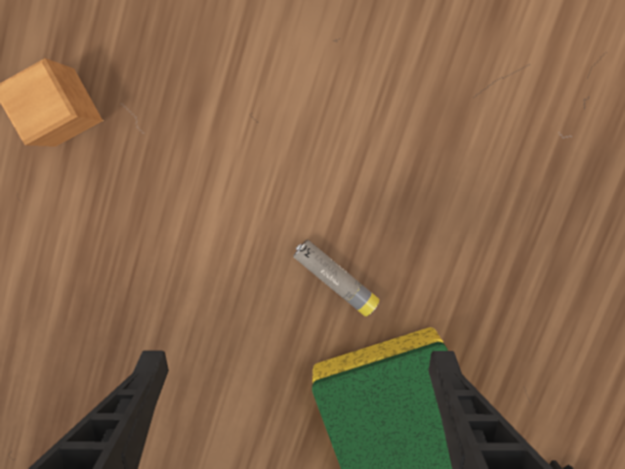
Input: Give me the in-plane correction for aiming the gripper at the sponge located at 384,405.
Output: Right 1.4 inches, down 2.9 inches
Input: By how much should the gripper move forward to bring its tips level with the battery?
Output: 3.2 inches
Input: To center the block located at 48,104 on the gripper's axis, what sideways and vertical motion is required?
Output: Left 4.1 inches, up 1.8 inches
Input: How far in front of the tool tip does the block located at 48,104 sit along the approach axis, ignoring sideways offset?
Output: 3.7 inches
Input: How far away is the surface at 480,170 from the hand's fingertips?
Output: 5.3 inches
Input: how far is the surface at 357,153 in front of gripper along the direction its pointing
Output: 4.3 inches
